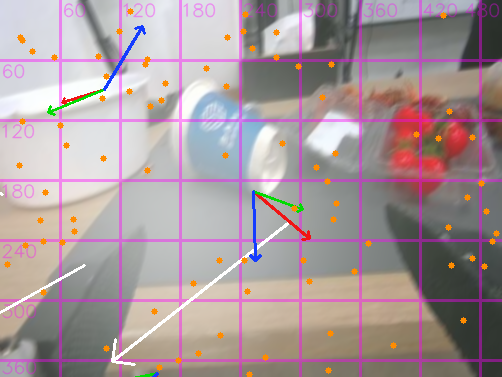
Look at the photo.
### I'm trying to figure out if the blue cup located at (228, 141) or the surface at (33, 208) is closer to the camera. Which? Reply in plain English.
Should be the blue cup located at (228, 141).

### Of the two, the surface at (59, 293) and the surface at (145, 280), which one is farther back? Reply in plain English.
It's the surface at (145, 280).

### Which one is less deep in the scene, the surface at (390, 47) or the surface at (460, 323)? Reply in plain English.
The surface at (460, 323), it seems.

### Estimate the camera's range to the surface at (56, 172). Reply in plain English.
About 32.7 cm from the camera.

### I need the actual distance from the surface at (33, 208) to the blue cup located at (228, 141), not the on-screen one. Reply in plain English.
It's about 26.1 cm.

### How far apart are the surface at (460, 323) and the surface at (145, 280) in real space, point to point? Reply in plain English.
Roughly 20.6 cm.

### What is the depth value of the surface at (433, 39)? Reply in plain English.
The surface at (433, 39) sits about 269.3 cm away.

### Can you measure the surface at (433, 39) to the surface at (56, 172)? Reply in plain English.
They're about 316.9 cm apart.

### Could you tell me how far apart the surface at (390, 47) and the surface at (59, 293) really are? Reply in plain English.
Estimated: 308.7 cm.

